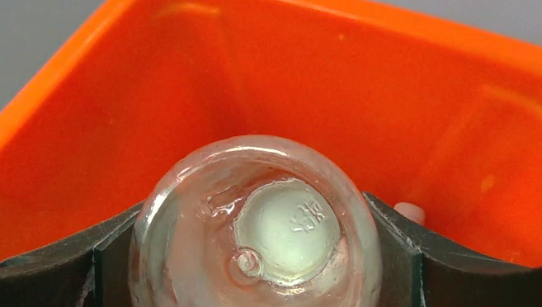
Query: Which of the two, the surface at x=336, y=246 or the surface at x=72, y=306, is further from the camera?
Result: the surface at x=336, y=246
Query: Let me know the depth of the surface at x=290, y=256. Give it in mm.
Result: approximately 115 mm
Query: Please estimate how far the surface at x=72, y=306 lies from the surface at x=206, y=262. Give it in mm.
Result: approximately 47 mm
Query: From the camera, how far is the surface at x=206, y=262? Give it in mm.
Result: approximately 115 mm
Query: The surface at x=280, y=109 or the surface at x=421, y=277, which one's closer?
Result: the surface at x=421, y=277
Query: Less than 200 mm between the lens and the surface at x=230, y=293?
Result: yes
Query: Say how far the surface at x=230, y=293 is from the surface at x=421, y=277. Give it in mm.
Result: approximately 60 mm
